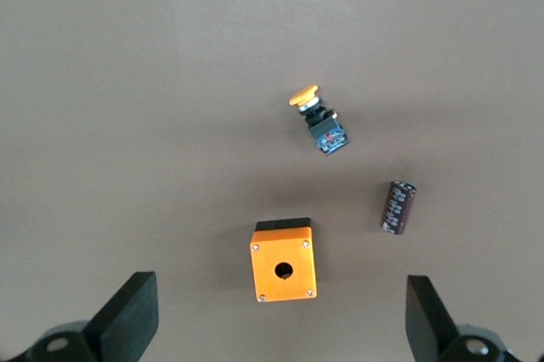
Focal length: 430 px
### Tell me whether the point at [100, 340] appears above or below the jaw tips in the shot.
Below

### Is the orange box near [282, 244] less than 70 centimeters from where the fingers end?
Yes

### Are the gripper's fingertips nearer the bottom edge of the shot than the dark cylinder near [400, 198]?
Yes

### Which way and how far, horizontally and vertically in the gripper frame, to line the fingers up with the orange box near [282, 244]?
Left: 2.2 centimeters and down: 10.9 centimeters

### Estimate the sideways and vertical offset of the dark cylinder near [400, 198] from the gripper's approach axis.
Right: 12.0 centimeters and down: 6.3 centimeters

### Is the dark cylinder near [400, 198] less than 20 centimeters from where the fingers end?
No

